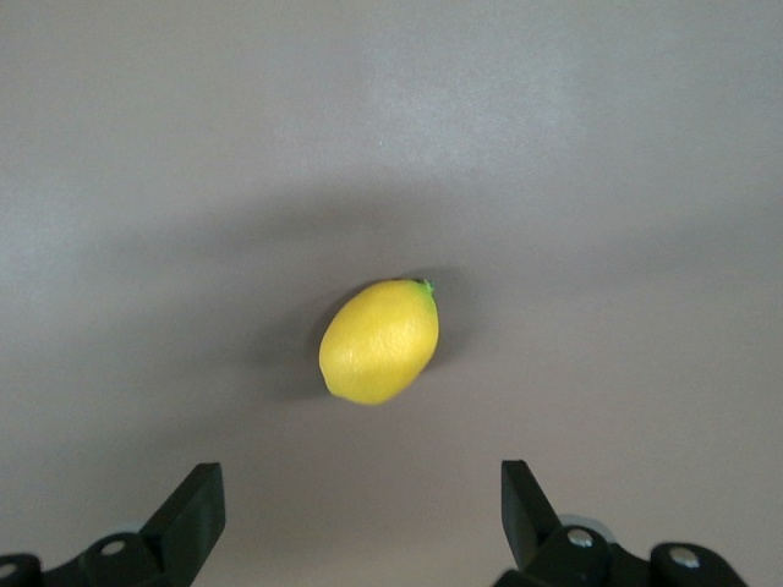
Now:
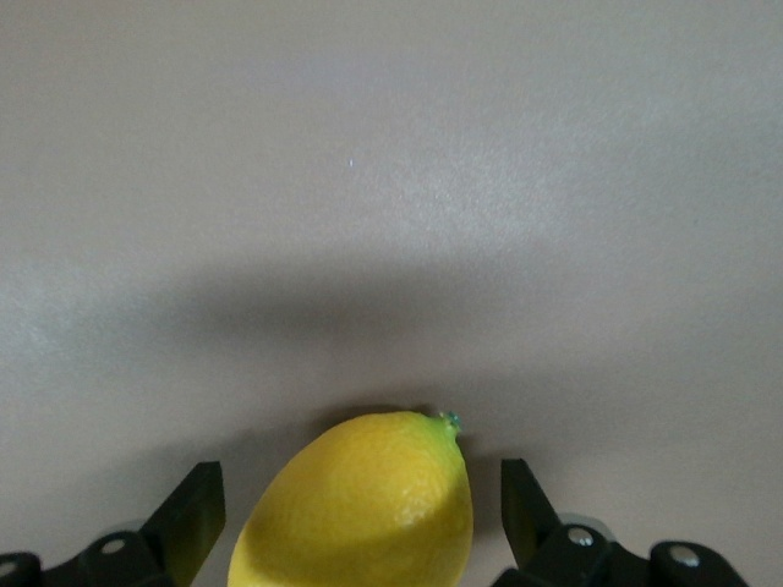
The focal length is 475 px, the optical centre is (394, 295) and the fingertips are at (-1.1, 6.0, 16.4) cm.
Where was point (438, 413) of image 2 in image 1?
[424, 280]
